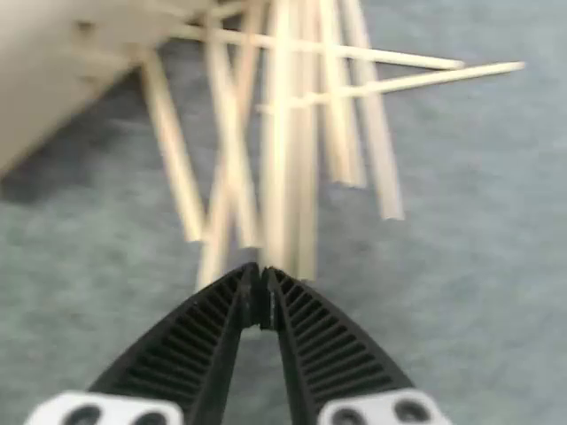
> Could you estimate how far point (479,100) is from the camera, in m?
0.247m
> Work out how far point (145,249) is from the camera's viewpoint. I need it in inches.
5.9in
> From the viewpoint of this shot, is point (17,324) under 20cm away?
Yes
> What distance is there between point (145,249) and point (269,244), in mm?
49mm
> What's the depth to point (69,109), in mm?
141mm
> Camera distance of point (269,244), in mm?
168mm
